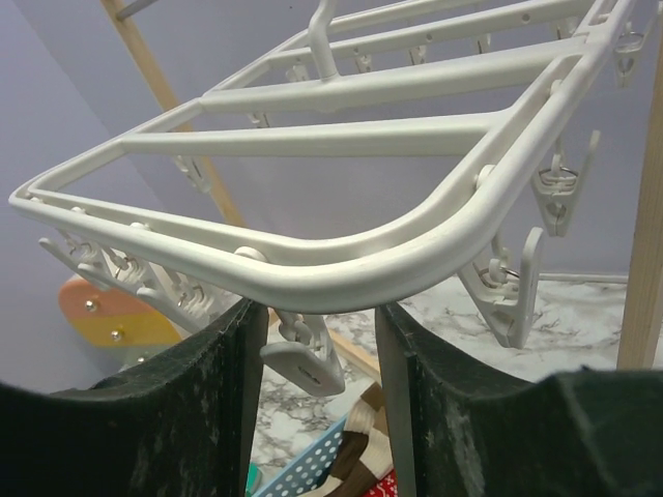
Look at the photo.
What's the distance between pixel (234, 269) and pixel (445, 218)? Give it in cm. 5.6 cm
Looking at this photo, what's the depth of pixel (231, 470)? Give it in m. 0.095 m
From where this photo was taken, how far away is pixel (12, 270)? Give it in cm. 73.9 cm
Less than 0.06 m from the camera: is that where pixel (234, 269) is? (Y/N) N
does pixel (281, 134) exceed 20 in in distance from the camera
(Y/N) N
